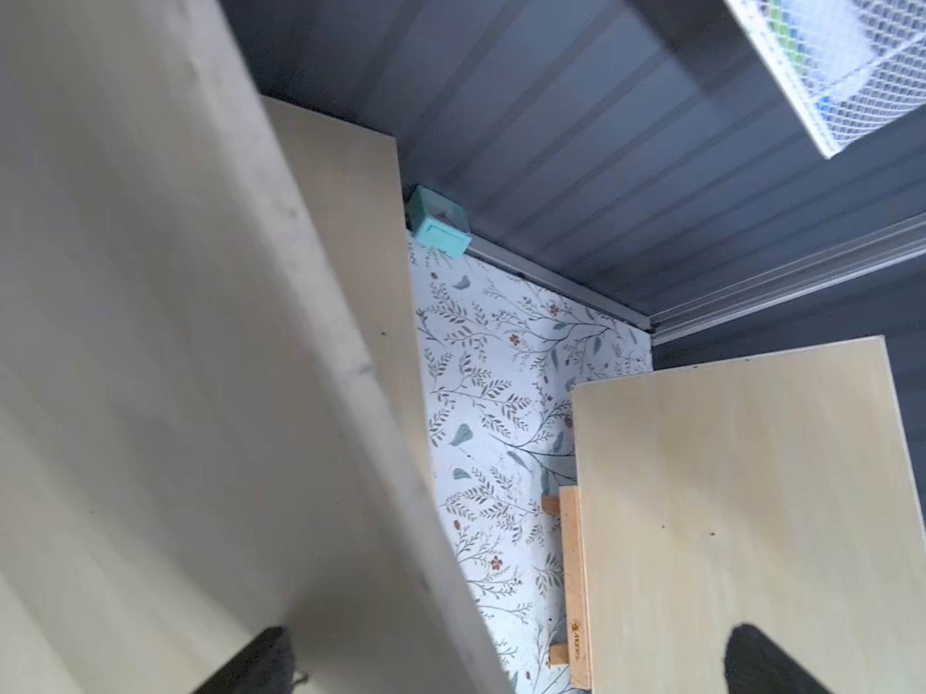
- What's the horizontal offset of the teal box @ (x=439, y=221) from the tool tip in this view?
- Compared with the fingertips, the teal box @ (x=439, y=221) sits off to the side by 0.071 m left.
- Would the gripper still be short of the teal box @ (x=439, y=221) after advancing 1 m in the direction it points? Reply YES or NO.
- NO
